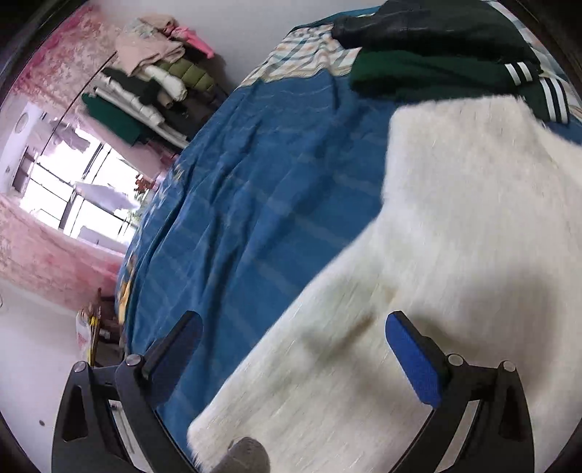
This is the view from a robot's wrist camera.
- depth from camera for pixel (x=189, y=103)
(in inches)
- Maybe 50.3in.
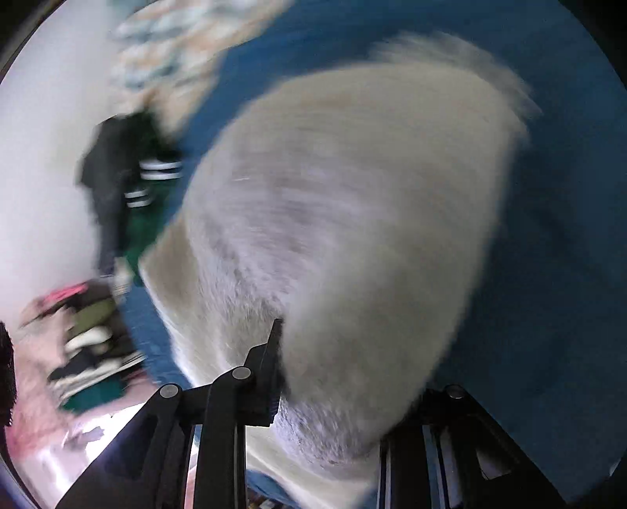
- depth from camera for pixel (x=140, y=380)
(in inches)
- Maybe 55.1in.
